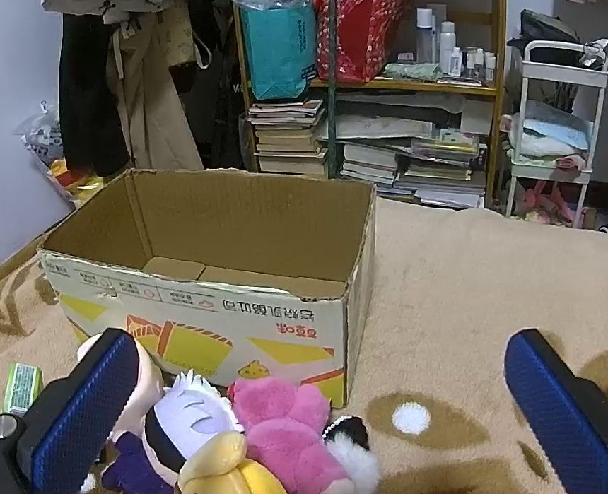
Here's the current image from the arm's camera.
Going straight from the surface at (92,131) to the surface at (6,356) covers 33.4 inches.
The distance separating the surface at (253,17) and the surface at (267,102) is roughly 9.8 inches.
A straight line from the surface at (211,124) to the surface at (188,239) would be 36.0 inches long.
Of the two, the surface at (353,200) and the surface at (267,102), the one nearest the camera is the surface at (353,200).
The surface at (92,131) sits 41.2 inches from the camera.
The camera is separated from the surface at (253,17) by 37.5 inches.
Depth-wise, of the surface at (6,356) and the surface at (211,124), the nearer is the surface at (6,356).
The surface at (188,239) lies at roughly 17.1 inches from the camera.
